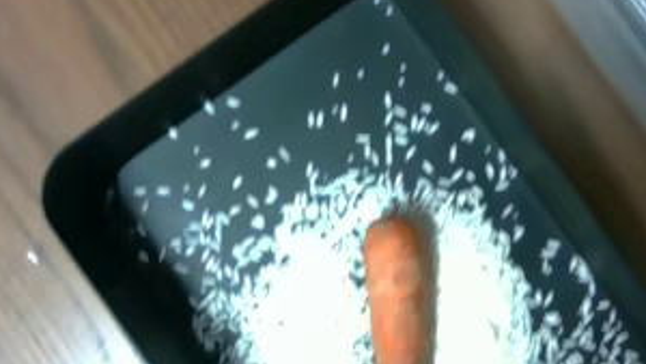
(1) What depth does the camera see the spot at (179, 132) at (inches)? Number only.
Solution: 13.5
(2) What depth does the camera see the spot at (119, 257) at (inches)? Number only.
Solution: 13.4
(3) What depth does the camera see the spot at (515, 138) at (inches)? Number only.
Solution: 12.2
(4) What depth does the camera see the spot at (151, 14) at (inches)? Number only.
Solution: 13.7
